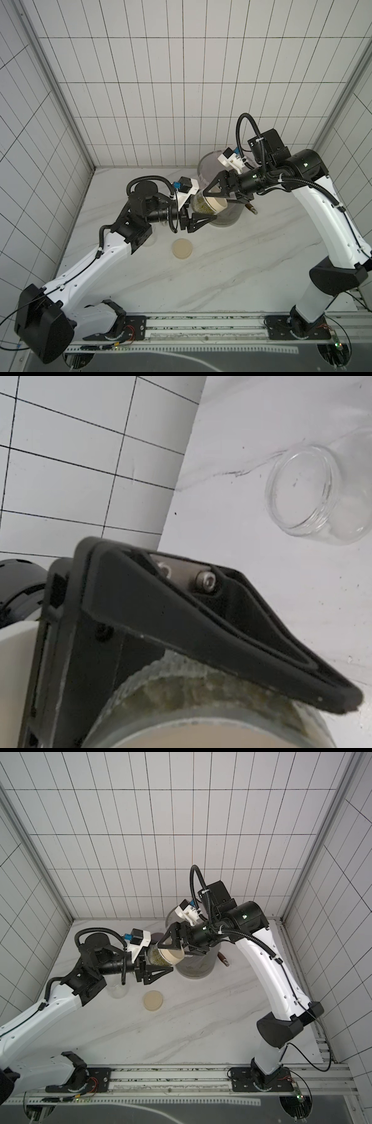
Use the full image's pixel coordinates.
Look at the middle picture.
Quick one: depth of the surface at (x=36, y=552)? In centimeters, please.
69.3 cm
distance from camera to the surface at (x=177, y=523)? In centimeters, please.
74.8 cm
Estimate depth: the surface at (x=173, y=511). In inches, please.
29.9 in
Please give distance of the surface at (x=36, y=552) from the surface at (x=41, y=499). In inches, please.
3.2 in
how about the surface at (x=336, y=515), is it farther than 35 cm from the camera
yes
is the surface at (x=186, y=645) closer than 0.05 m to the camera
no
